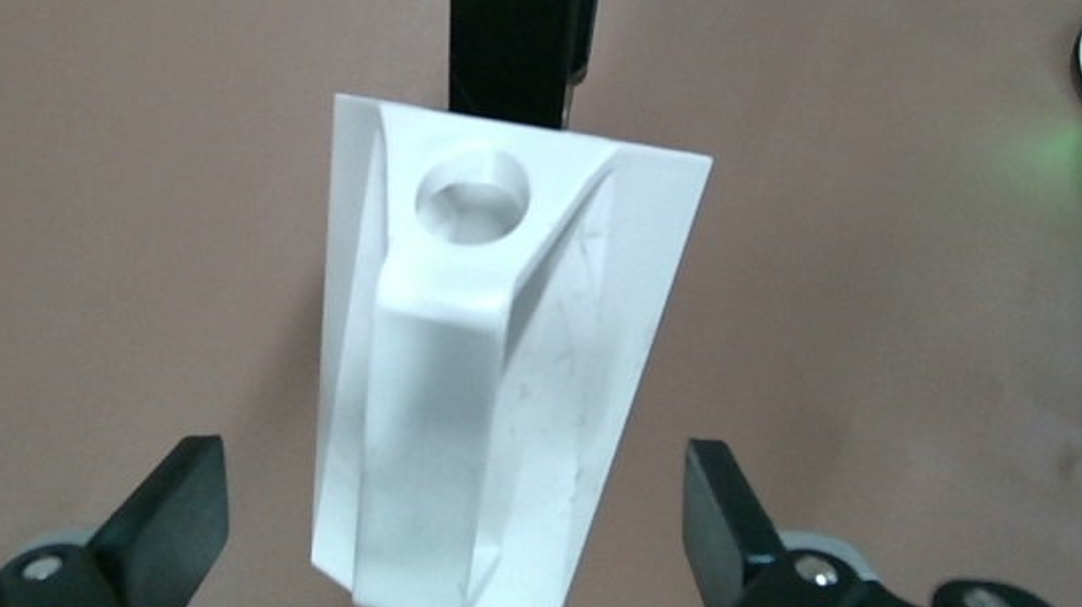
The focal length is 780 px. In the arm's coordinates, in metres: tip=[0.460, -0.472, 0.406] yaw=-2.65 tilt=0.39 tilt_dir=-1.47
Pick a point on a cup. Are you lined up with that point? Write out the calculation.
Cup: pixel (497, 384)
Spot straight below the gripper: (448, 479)
Offset right in the picture: about 0.010 m
Offset up in the picture: about 0.021 m
Picture right, in the arm's axes = (cos(yaw), sin(yaw)) = (cos(-2.65), sin(-2.65)) = (-0.882, -0.472)
Picture up, in the arm's axes = (-sin(yaw), cos(yaw)) = (0.472, -0.882)
Move = offset right * picture right + offset up * picture up = 0.010 * (-0.882, -0.472) + 0.021 * (0.472, -0.882) = (0.001, -0.023) m
Target = tip + move = (0.460, -0.472) + (0.001, -0.023) = (0.461, -0.495) m
Distance to move = sqrt(0.001^2 + (-0.023)^2) = 0.023 m
Lined up (within 0.02 m)? 0.023 >= 0.02, so no
